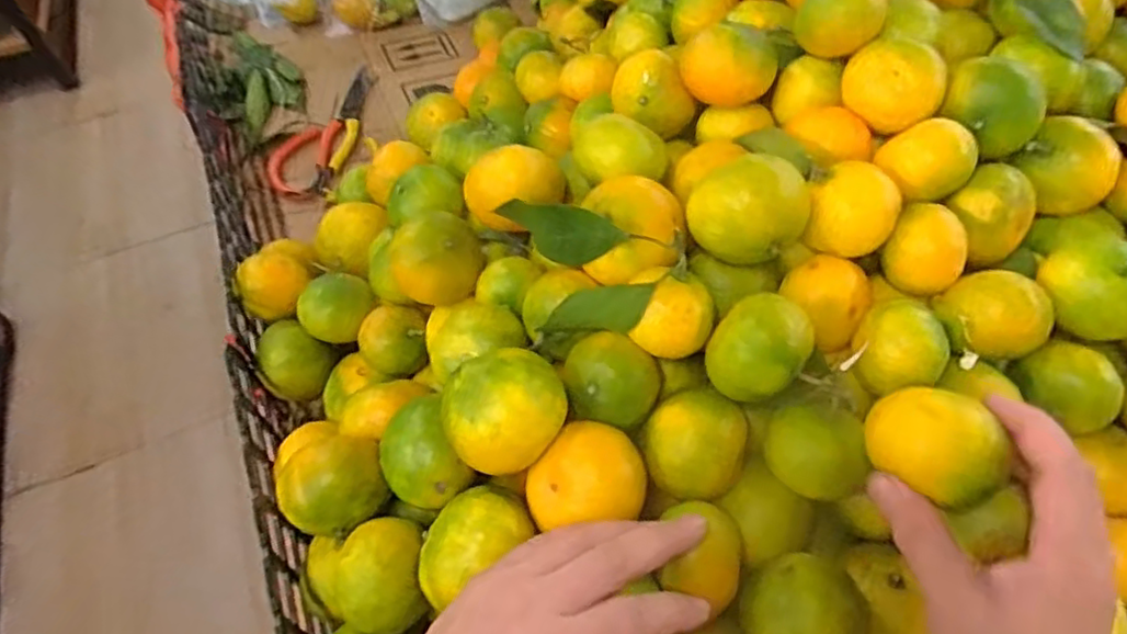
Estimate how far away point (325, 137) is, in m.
0.69
